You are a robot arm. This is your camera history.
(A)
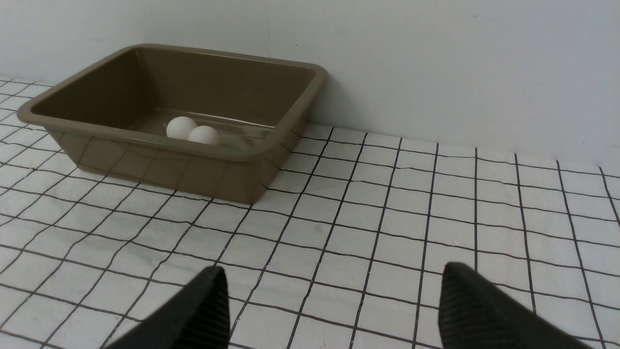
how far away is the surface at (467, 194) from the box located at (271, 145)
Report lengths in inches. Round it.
roughly 10 inches
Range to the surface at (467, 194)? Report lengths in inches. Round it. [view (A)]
roughly 21 inches
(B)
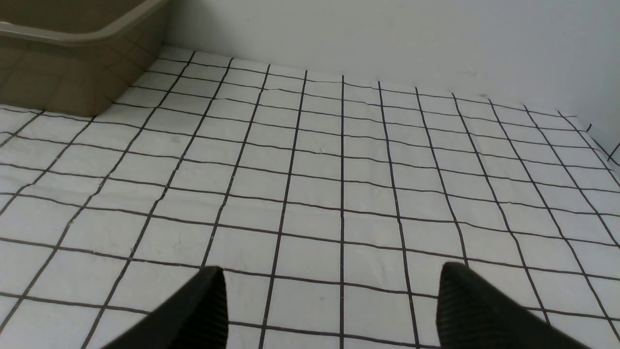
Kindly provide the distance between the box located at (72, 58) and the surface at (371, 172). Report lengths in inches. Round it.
roughly 11 inches
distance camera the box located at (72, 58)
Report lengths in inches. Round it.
roughly 15 inches
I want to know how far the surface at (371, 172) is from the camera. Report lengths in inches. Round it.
roughly 17 inches
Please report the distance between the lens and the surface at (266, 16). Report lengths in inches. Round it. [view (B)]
roughly 23 inches
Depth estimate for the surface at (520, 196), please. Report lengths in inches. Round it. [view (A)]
roughly 21 inches
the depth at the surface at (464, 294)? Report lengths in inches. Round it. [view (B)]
roughly 4 inches
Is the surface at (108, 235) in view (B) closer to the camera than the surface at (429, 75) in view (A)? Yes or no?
yes
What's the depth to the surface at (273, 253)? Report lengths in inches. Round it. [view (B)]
roughly 13 inches
